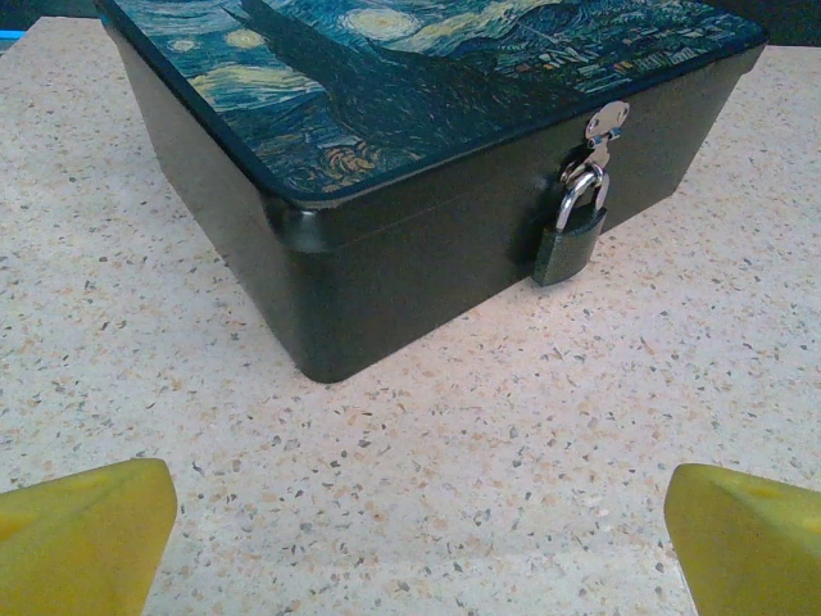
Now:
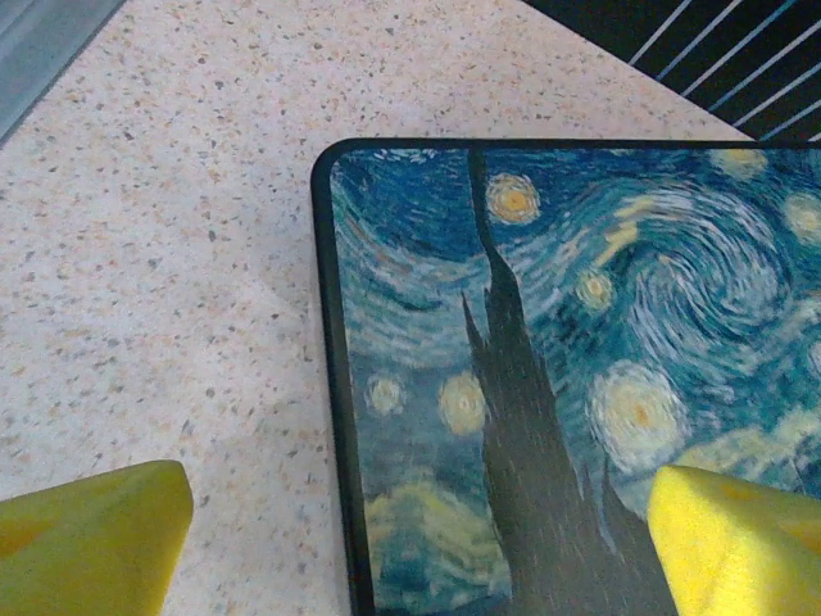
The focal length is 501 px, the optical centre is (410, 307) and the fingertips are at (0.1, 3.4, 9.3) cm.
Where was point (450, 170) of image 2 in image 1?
out of view
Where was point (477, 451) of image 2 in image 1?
[266, 50]
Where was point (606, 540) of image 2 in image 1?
[387, 62]
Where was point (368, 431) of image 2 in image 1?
[177, 57]
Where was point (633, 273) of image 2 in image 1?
out of view
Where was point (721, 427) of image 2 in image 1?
[444, 16]
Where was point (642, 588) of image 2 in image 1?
[429, 72]
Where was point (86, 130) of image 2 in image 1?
out of view
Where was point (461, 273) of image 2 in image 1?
[217, 3]
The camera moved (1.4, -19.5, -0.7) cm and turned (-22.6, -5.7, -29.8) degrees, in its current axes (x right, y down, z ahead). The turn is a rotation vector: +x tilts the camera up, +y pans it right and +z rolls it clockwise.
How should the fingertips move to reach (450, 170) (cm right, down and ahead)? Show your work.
Match in image 1: out of view, so can't triangulate
Depth ≈ 14.9 cm
Right of the camera = (x − centre x) × depth ÷ focal length = (450 − 410) × 14.9 ÷ 501 = 1.2 cm
Down from the camera = (y − centre y) × depth ÷ focal length = (170 − 307) × 14.9 ÷ 501 = -4.1 cm
Offset = (right, down, depth) − fingertips = (1.2, -4.1, 14.9) − (0.1, 3.4, 9.3) = (1.1, -7.5, 5.6) cm
Is that point where the fingertips would close? no
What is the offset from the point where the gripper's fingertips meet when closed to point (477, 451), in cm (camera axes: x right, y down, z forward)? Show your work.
Match in image 1: (266, 50)
Lens distortion: small
Corrected for the turn = (266, 50) rotated by (22.6, 5.7, 29.8) degrees = (536, -317)
Disparity in y = -317 − 451 = -768 px
Pixels from centre = -317 − 307 = -624 px
Depth = (focal length × move down − pixels from centre × move ahead) ÷ disparity = (501 × (-19.5) − (-624) × (-0.7)) ÷ (-768) = (-9769.5 − 436.8) ÷ (-768) = -10206.3 ÷ (-768) = 13.3 cm
Right of the camera = (x − centre x) × depth ÷ focal length = (477 − 410) × 13.3 ÷ 501 = 1.8 cm
Down from the camera = (y − centre y) × depth ÷ focal length = (451 − 307) × 13.3 ÷ 501 = 3.8 cm
Offset = (right, down, depth) − fingertips = (1.8, 3.8, 13.3) − (0.1, 3.4, 9.3) = (1.7, 0.4, 4.0) cm
Is that point where the fingertips would close? no
